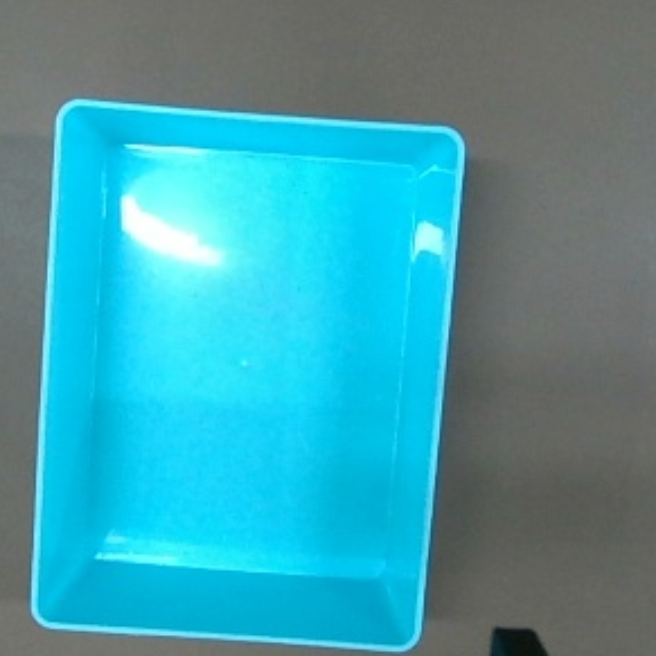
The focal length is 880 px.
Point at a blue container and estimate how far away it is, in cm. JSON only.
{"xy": [246, 314], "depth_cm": 62.1}
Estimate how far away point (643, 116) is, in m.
0.613
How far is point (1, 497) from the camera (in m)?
0.625
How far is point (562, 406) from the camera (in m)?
0.626
